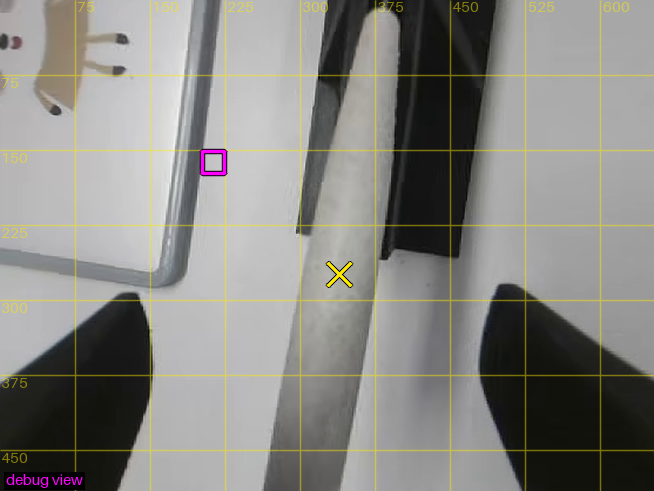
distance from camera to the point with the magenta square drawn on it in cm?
28.5 centimetres.
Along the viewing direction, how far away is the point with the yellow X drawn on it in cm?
13.4 centimetres.
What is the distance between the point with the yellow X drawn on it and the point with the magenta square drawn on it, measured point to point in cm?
17.0 centimetres.
